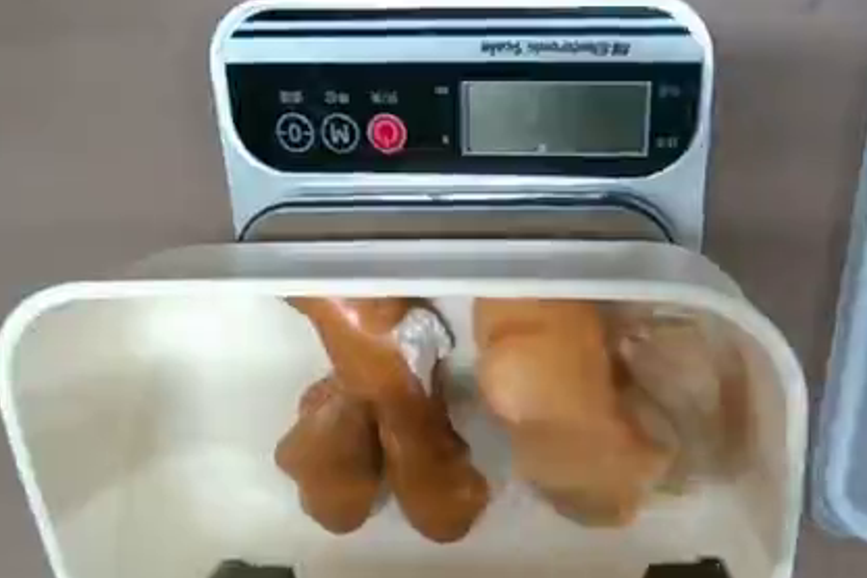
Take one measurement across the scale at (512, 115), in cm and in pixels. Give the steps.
Physical size ≈ 14.7 cm
Edge pixels: (218, 113), (710, 122)
Size in the image = sqrt((710 - 218)^2 + (122 - 113)^2) = 492 px
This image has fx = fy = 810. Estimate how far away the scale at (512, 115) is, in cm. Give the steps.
Depth = focal length * physical size / size in the image = 810 * 14.7 / 492 = 24.2 cm
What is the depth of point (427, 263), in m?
0.195
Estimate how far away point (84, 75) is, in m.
0.260
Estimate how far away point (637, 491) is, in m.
0.231
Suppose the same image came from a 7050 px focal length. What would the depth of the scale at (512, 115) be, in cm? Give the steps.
Depth = focal length * physical size / size in the image = 7050 * 14.7 / 492 = 210.6 cm
